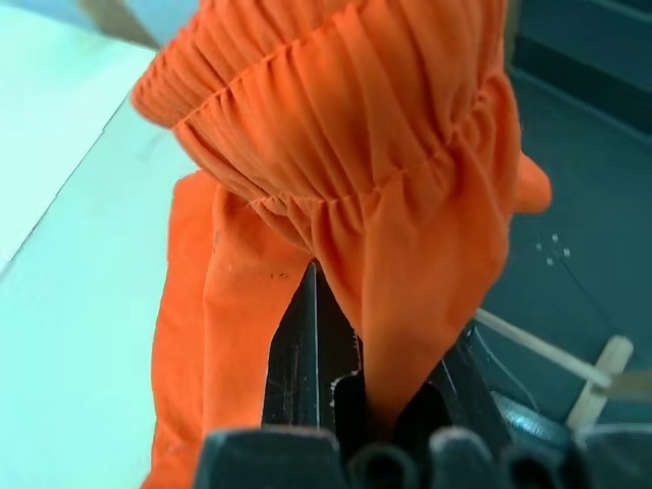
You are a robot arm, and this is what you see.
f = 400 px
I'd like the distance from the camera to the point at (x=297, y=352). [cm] 6.3
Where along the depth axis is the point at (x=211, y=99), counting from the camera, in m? 0.070
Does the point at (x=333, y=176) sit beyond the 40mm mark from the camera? yes
